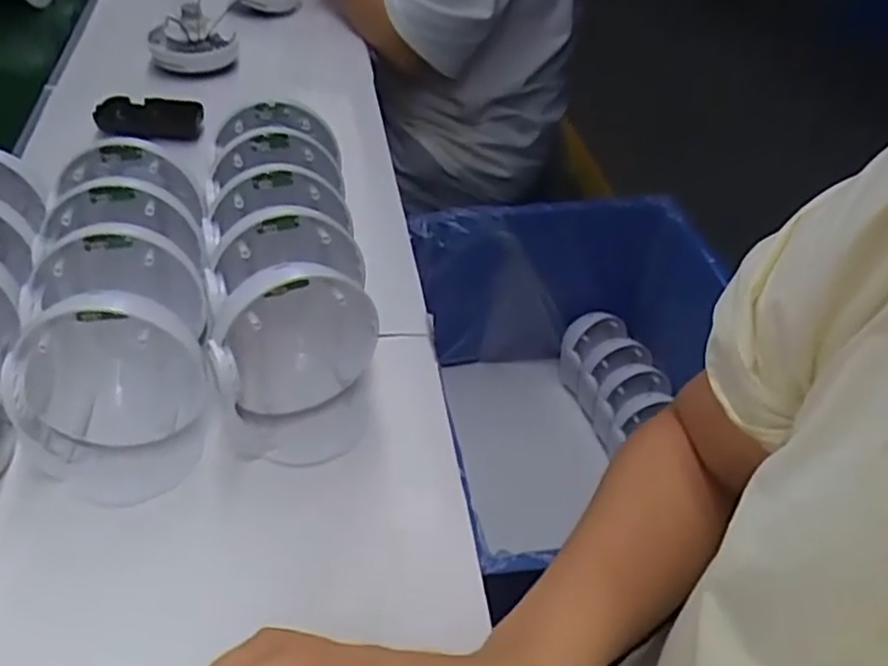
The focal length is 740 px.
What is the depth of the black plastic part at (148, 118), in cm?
83.1
